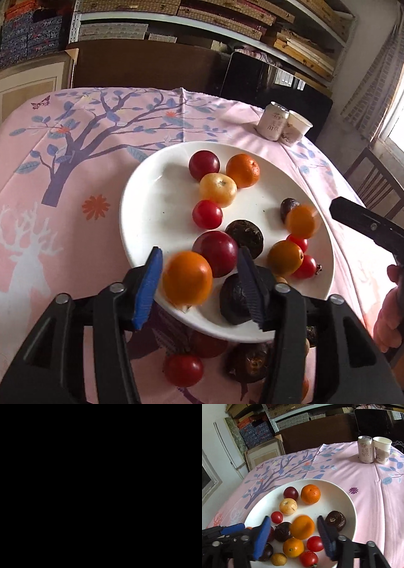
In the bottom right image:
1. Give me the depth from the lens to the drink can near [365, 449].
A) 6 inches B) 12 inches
B)
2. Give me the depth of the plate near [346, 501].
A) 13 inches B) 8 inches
B)
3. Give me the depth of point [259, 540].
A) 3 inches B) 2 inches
A)
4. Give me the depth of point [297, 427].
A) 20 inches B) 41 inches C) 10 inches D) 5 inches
B)
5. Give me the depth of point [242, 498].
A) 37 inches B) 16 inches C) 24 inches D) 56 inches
B)
